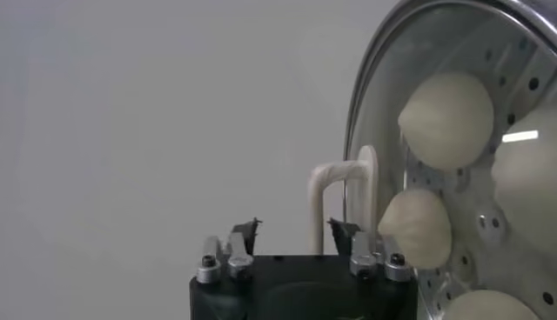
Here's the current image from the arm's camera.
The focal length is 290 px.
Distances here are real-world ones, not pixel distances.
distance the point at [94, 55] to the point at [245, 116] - 29 cm
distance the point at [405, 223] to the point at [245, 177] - 32 cm
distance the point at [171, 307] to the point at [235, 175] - 25 cm
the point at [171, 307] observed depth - 50 cm
